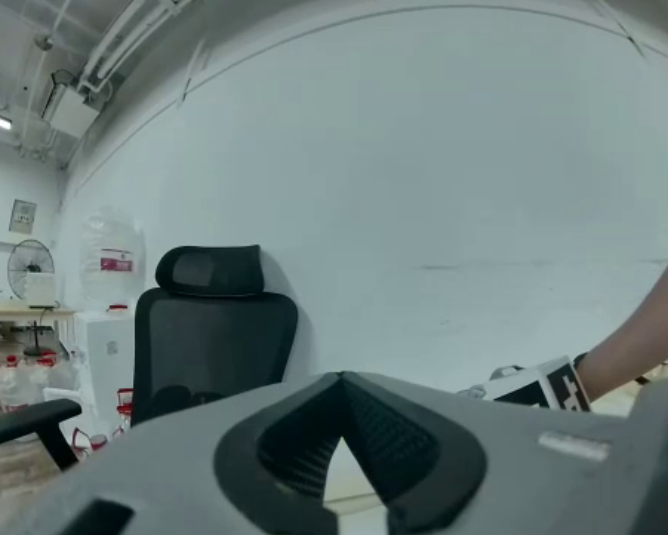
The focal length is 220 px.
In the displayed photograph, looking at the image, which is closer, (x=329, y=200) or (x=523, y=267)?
(x=523, y=267)

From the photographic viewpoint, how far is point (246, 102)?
0.81 metres

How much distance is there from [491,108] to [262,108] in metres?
0.82

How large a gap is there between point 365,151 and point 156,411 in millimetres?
960

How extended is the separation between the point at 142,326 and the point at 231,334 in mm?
320

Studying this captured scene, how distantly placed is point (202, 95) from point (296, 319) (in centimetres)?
132.4

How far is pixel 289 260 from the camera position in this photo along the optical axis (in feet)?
2.17

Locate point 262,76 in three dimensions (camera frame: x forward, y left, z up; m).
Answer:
(0.804, 0.320, 0.869)

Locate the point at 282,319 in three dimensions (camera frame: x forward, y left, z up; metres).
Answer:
(0.595, 0.142, -0.143)

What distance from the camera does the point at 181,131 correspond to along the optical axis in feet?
3.18

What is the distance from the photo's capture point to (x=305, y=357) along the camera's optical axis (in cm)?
61.8

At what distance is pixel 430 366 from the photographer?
0.51m

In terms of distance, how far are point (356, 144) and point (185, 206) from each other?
76.7 cm

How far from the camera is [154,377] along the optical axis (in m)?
0.52

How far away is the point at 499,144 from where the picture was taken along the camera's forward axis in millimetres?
486

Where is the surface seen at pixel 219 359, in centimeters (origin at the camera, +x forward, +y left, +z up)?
(55.7, 31.6, -25.7)

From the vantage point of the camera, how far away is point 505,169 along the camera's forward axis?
1.573 ft

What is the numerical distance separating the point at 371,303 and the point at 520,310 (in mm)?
376

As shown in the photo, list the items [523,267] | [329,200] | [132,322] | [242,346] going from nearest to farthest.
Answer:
[523,267], [242,346], [329,200], [132,322]

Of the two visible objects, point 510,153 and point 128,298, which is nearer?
point 510,153

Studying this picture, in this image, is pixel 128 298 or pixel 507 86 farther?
pixel 128 298

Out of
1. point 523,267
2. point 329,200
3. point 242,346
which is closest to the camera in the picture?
point 523,267

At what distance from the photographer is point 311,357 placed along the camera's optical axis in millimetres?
612
